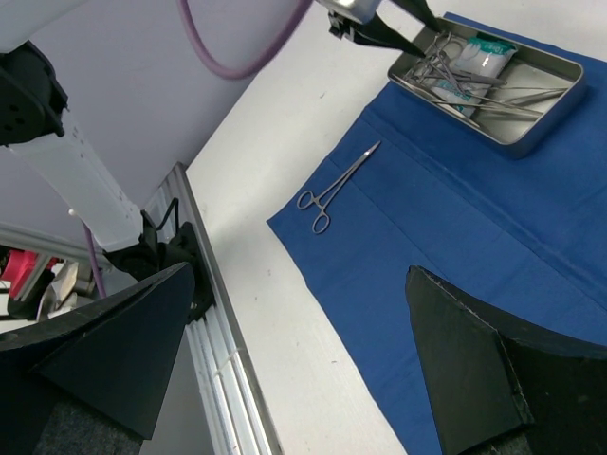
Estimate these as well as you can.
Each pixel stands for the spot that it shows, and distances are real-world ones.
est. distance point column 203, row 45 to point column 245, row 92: 11.2 centimeters
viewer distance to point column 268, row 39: 74.4 centimeters
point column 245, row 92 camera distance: 74.8 centimeters
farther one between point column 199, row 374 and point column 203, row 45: Point column 203, row 45
